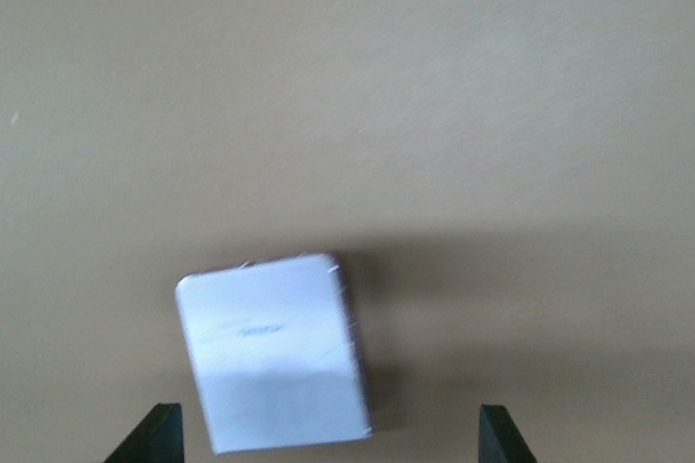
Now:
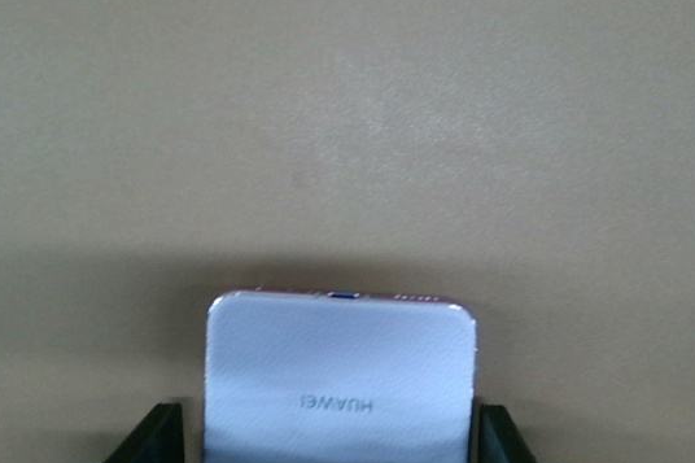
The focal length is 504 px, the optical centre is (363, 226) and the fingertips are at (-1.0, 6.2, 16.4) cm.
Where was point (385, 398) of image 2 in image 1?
[288, 321]
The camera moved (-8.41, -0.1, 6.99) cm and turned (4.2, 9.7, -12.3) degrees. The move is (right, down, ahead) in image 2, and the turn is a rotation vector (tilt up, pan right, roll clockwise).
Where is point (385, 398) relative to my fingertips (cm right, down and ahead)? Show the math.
Match in image 1: (288, 321)
Lens distortion: small
Without the rotation = (288, 321) rotated by (-4.2, -9.7, 12.3) degrees = (172, 336)
Disparity in x = 172 - 385 = -213 px
Pixels from centre = 172 - 363 = -191 px
Depth = (focal length · move right - pixels from centre · move ahead) / disparity = (504 · (-8.41) - (-191) · 6.99) / (-213) = (-4238.64 - (-1335.09)) / (-213) = -2903.55 / (-213) = 13.6 cm
Right of the camera = (x - centre x) · depth / focal length = (385 - 363) · 13.6 / 504 = 0.6 cm
Down from the camera = (y - centre y) · depth / focal length = (398 - 226) · 13.6 / 504 = 4.6 cm
From the fingertips = (right, down, depth) - fingertips = (0.6, 4.6, 13.6) - (-1.0, 6.2, 16.4) = (1.6, -1.6, -2.8) cm
Between the fingers? maybe
